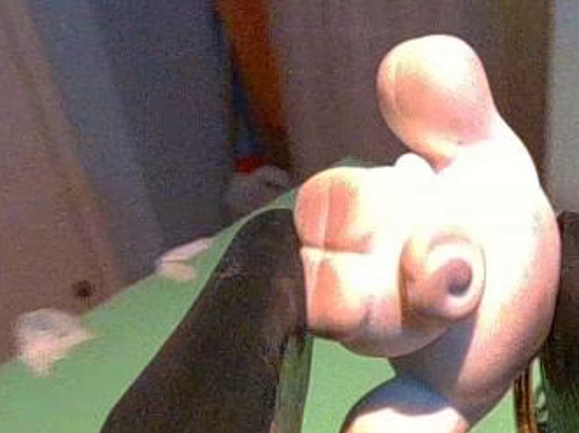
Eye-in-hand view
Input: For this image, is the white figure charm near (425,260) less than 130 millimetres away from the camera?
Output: Yes
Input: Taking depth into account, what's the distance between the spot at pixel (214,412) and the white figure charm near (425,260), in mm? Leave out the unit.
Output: 30
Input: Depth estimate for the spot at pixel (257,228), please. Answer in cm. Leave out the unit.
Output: 9
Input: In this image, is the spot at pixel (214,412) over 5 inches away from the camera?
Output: No
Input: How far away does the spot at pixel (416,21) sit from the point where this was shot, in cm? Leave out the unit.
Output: 81
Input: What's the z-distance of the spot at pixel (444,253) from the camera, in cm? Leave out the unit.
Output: 8
